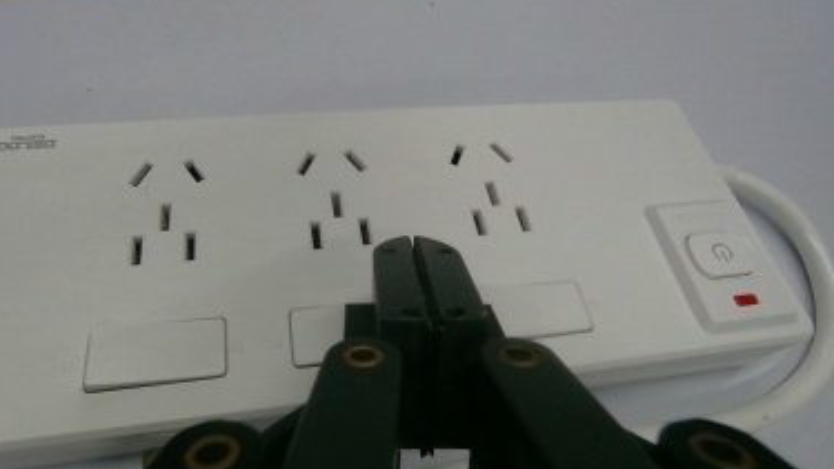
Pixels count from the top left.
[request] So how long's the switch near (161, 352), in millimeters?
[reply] My estimate is 28 mm.
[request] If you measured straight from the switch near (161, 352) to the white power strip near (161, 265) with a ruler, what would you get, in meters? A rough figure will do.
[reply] Looks like 0.02 m.
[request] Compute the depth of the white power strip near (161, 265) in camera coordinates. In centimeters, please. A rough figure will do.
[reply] Roughly 12 cm from the viewpoint.
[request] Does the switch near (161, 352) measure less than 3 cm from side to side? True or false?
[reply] true
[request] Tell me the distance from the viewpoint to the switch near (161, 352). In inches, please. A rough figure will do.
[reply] About 4 in.
